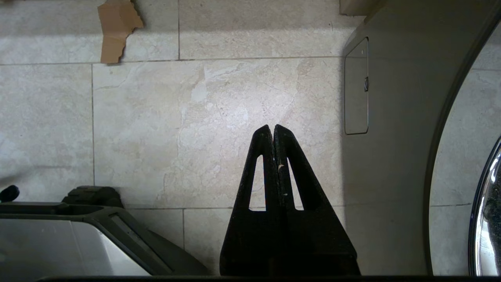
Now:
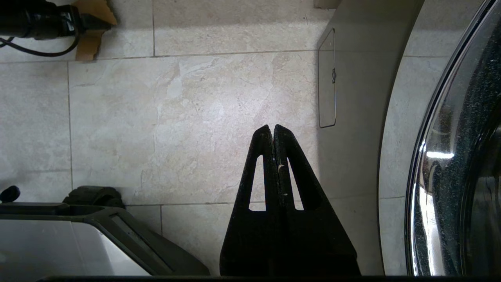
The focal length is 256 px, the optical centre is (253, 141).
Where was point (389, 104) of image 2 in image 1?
[444, 116]
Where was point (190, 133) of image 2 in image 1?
[214, 137]
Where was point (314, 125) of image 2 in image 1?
[338, 131]
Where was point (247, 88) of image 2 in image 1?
[271, 93]
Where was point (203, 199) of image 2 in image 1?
[226, 203]
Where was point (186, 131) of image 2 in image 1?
[210, 135]
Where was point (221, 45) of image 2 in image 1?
[246, 50]
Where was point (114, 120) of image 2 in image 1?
[138, 122]
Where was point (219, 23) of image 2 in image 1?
[244, 28]
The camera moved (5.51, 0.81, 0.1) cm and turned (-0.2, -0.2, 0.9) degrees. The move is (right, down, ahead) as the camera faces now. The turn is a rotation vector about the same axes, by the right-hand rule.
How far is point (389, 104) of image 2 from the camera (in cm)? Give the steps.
Same point in image 1: (444, 116)
Lens distortion: small
With the camera's turn undone = (444, 116) rotated by (0.2, 0.2, -0.9) degrees = (445, 112)
Shift in x = 445 - 389 = 56 px
Pixels from centre = 445 - 253 = 192 px
Depth = (focal length · move right - pixels from centre · move ahead) / shift = (256 · 5.51 - 192 · 0.1) / 56 = (1410.56 - 19.2) / 56 = 1391.36 / 56 = 24.8 cm
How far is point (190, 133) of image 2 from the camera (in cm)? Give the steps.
Same point in image 1: (214, 137)
Lens distortion: small
With the camera's turn undone = (214, 137) rotated by (0.2, 0.2, -0.9) degrees = (215, 137)
Shift in x = 215 - 190 = 25 px
Pixels from centre = 215 - 253 = -38 px
Depth = (focal length · move right - pixels from centre · move ahead) / shift = (256 · 5.51 - (-38) · 0.1) / 25 = (1410.56 - (-3.8)) / 25 = 1414.36 / 25 = 56.6 cm
